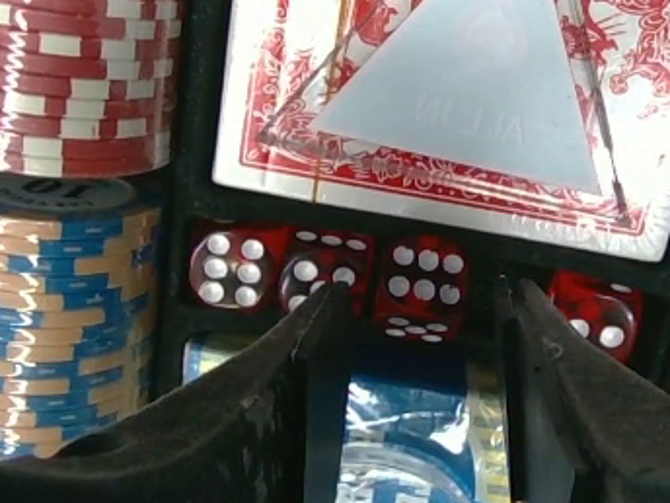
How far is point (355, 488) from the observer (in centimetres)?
16.6

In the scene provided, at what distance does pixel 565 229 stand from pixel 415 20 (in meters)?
0.051

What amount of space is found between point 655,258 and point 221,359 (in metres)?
0.090

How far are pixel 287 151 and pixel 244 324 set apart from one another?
38 millimetres

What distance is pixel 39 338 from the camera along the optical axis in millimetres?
143

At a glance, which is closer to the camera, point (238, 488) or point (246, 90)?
point (238, 488)

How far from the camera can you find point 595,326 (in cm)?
15.1

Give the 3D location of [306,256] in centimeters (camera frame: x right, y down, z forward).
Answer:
(-0.5, 0.1, 15.2)

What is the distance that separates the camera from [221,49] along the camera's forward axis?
0.142m

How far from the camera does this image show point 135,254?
0.481 feet

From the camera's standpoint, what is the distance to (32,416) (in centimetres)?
14.8

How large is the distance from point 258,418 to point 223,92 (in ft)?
0.247

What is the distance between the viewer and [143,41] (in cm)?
13.1

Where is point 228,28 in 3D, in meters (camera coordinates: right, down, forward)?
(-0.019, -0.041, 0.141)

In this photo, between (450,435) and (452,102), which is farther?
(450,435)

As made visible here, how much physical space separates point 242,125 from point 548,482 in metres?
0.092

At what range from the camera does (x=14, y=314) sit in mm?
141

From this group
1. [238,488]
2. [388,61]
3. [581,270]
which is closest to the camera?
[238,488]

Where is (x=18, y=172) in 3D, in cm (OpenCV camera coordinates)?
(-5.0, -1.3, 13.1)

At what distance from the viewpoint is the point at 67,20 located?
0.124 m

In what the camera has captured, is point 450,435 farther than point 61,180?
Yes

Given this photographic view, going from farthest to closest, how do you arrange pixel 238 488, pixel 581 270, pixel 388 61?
pixel 581 270
pixel 388 61
pixel 238 488
